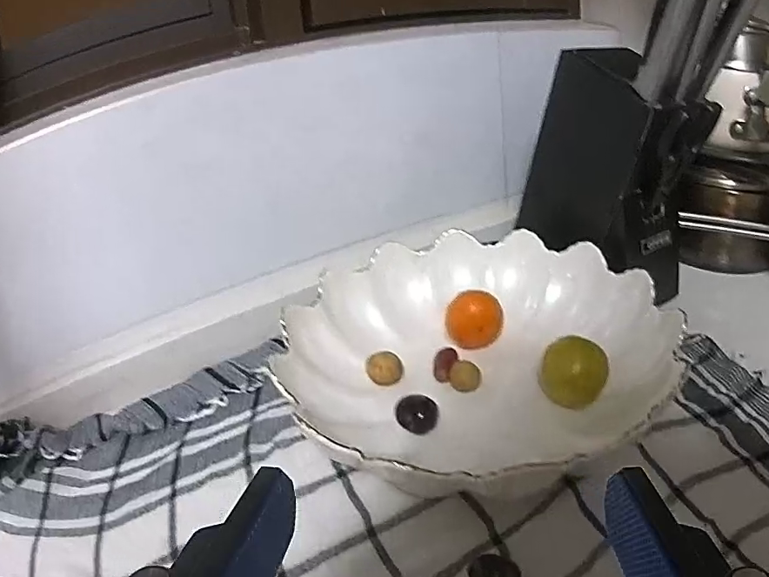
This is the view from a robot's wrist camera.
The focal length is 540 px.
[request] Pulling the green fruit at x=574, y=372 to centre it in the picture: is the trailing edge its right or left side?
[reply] right
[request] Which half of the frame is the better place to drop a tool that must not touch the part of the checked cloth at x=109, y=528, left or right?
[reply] right
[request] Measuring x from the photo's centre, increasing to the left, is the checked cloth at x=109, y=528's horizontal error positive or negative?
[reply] positive
